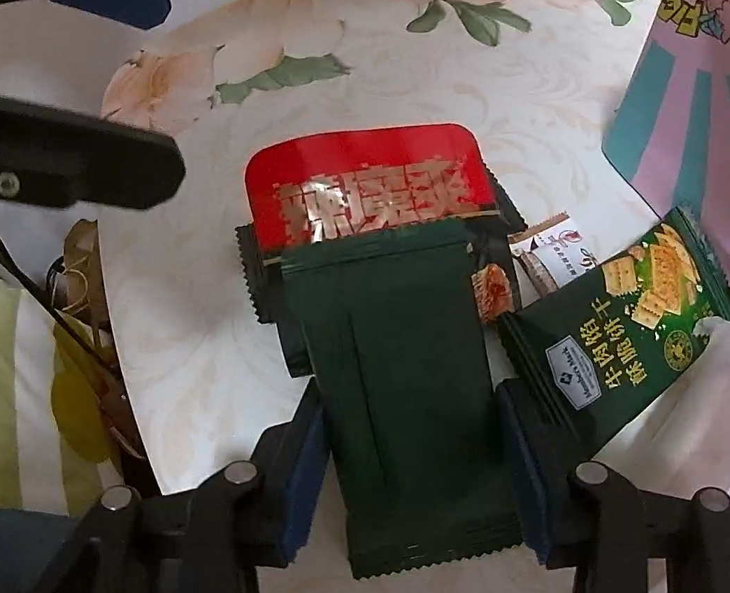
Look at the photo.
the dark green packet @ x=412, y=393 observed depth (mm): 108
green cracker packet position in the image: x=621, y=326
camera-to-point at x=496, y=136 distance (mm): 168
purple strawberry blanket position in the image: No purple strawberry blanket visible
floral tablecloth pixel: x=342, y=85
